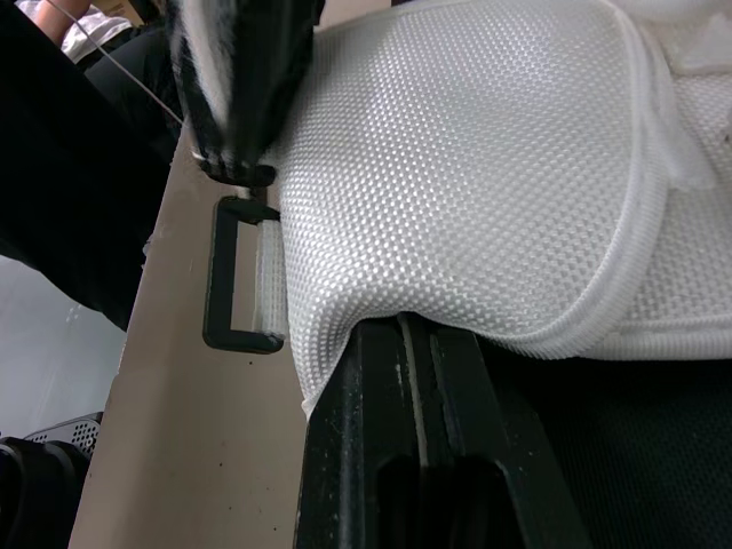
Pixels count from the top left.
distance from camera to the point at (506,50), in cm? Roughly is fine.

9 centimetres.

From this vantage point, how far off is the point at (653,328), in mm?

66 millimetres.

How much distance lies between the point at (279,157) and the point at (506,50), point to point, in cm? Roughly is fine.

5 centimetres.

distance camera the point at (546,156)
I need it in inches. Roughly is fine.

3 inches.

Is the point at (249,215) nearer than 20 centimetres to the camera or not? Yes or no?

Yes.

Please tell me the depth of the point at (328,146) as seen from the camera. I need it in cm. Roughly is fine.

9 centimetres.

